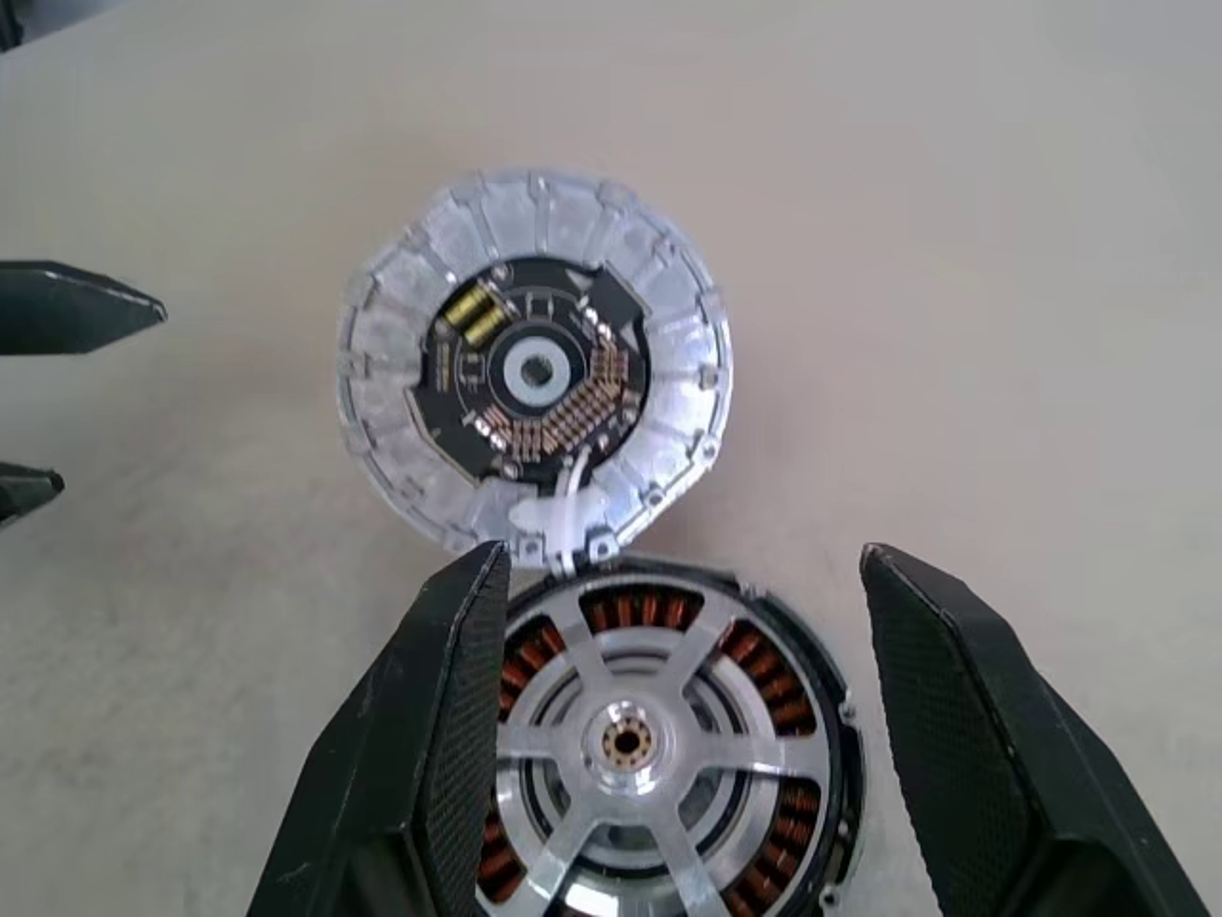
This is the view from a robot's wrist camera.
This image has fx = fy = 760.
To fit around the lid, the fingers should spread 8 cm.
Measured from the camera, the lid is 16 cm away.
